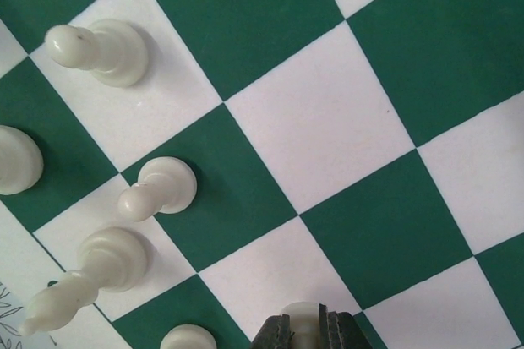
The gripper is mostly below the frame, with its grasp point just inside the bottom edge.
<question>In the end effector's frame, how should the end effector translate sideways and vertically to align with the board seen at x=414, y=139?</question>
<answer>right 1.1 in and up 1.8 in</answer>
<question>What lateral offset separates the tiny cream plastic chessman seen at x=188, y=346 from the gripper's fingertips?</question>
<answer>left 1.5 in</answer>
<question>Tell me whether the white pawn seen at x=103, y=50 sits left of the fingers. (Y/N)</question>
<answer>Y</answer>
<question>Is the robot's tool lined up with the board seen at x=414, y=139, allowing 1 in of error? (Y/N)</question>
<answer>N</answer>
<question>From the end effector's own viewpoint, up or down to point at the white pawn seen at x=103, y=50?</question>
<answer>up</answer>
